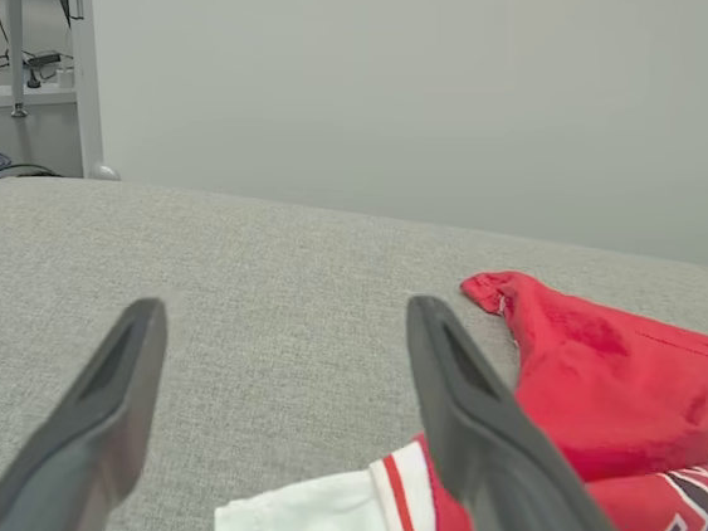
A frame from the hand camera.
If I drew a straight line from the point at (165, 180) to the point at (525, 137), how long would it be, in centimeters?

The point at (525, 137) lies at a distance from the point at (165, 180) of about 42.8 centimetres.

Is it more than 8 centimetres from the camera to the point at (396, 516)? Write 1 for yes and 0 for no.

1

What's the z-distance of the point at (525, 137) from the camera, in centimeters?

The distance between the camera and the point at (525, 137) comes out to 68.6 centimetres.

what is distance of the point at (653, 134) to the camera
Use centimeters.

The point at (653, 134) sits 67.1 centimetres from the camera.

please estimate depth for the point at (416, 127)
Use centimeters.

Along the camera's viewing axis, the point at (416, 127) is 69.4 centimetres out.

